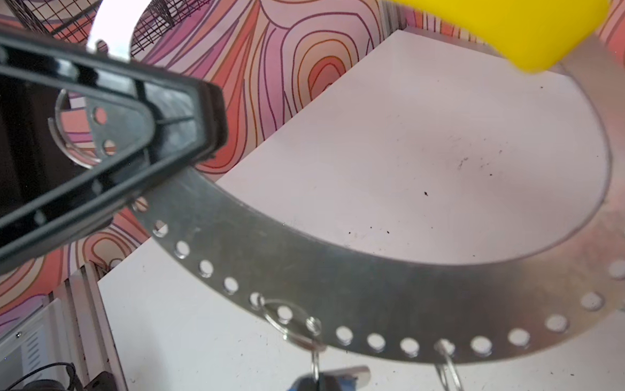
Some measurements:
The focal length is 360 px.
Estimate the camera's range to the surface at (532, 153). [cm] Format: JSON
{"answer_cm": 46.2}

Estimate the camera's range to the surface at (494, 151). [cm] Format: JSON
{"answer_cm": 48.2}

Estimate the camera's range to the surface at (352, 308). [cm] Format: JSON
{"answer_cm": 8.9}

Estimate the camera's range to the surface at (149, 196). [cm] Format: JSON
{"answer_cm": 9.6}

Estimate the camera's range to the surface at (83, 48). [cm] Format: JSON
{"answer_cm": 8.4}

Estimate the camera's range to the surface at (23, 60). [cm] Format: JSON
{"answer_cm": 8.5}

